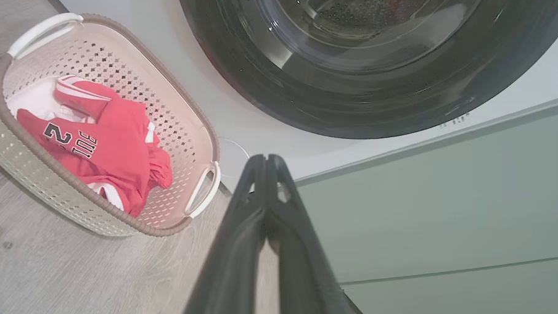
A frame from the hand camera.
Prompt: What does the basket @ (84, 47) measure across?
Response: 29.9 cm

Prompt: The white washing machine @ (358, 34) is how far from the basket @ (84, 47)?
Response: 43.0 cm

